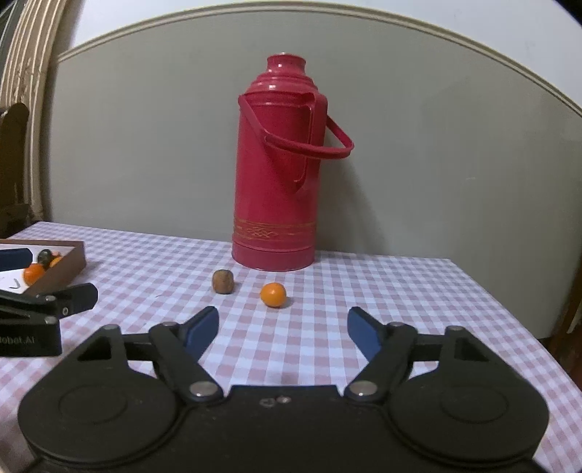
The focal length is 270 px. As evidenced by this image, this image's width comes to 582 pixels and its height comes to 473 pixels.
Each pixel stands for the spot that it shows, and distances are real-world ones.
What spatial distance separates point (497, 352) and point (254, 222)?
410mm

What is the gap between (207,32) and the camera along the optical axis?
46.6 centimetres

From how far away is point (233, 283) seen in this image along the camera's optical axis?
1.231 ft

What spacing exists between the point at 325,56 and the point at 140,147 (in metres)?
0.478

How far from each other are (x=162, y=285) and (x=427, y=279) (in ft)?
1.484

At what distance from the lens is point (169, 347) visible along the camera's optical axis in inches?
2.94

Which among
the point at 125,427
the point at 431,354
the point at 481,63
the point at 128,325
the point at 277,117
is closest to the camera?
the point at 125,427

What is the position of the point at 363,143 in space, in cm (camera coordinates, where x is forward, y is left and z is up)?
(51.8, -16.3, 21.1)

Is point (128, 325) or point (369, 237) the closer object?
point (128, 325)

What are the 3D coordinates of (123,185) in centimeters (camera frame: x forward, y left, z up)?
(59.5, 41.7, 15.5)

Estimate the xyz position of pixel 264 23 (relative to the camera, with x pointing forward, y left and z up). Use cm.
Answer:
(45.2, 4.6, 49.6)

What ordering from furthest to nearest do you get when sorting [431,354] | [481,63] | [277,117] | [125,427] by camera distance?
[481,63] > [277,117] > [431,354] > [125,427]

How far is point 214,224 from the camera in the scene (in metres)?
0.603

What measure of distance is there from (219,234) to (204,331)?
51.5cm

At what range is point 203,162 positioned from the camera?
56.3 centimetres

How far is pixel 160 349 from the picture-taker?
0.073m

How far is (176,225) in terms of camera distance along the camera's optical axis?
613 millimetres

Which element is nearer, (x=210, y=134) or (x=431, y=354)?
(x=431, y=354)

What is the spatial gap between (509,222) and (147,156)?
36.76 inches

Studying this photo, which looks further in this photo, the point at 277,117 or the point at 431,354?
the point at 277,117

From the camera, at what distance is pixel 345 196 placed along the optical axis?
55.5 centimetres

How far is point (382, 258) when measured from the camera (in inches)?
21.39

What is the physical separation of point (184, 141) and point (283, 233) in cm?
33.2
